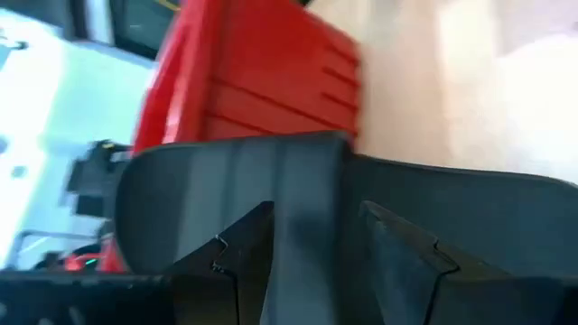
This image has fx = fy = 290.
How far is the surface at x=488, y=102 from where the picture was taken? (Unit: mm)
220 mm
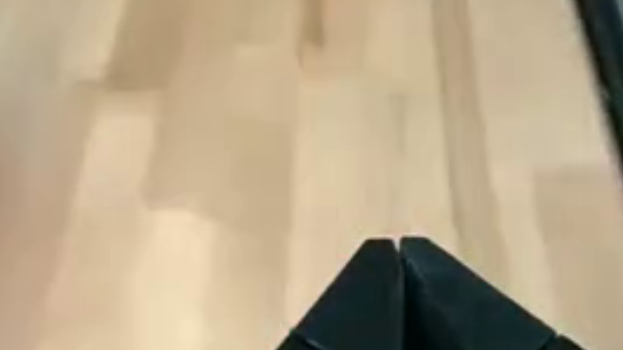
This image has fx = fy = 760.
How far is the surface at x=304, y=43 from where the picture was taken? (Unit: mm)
540 mm
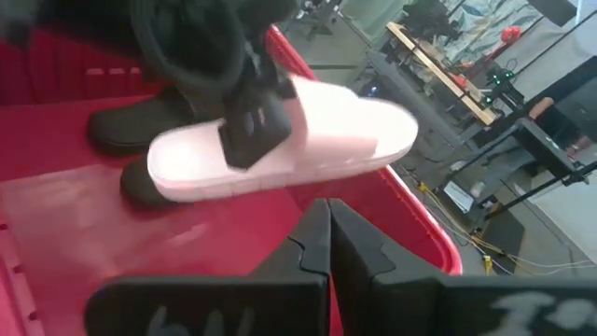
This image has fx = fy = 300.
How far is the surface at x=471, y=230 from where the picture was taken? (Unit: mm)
2858 mm
